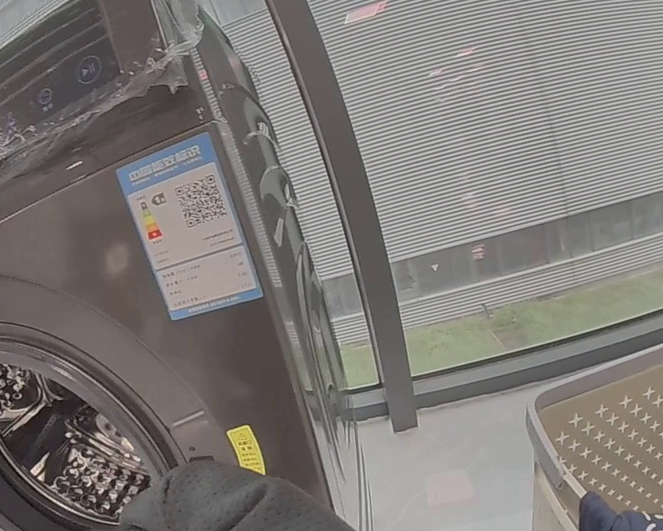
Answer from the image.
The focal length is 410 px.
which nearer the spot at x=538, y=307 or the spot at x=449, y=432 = The spot at x=449, y=432
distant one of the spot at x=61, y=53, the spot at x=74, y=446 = The spot at x=74, y=446
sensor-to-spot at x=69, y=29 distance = 0.216 m
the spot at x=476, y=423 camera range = 0.988 m
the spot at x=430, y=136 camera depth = 1.009 m
